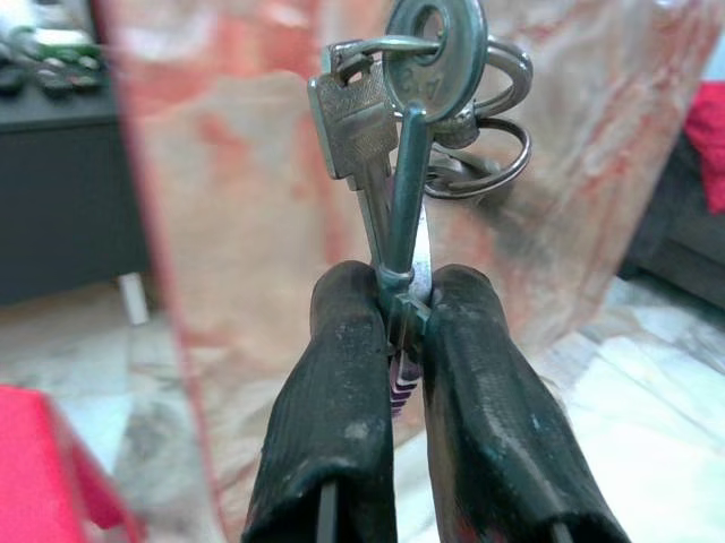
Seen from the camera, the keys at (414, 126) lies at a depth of 78 millimetres.
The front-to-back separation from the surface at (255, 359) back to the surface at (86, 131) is 405 millimetres.
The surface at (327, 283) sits 90 millimetres from the camera.
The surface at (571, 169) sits 660 millimetres from the camera.
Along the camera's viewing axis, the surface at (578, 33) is 510 millimetres out.
